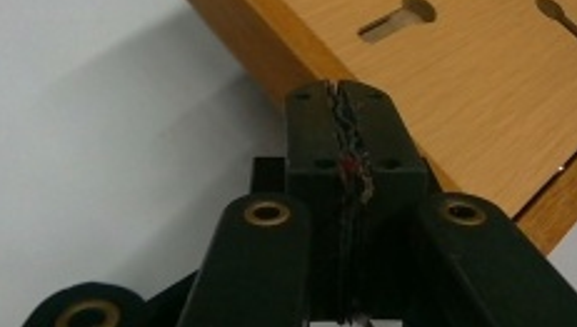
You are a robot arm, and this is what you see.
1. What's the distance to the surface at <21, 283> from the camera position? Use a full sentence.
From where the picture was taken, the surface at <21, 283> is about 5 in away.
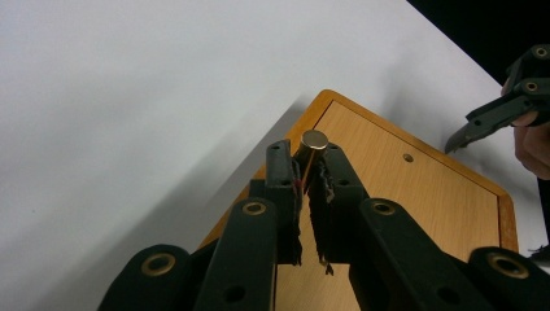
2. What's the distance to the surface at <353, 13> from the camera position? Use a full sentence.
From where the picture was taken, the surface at <353, 13> is about 11 in away.
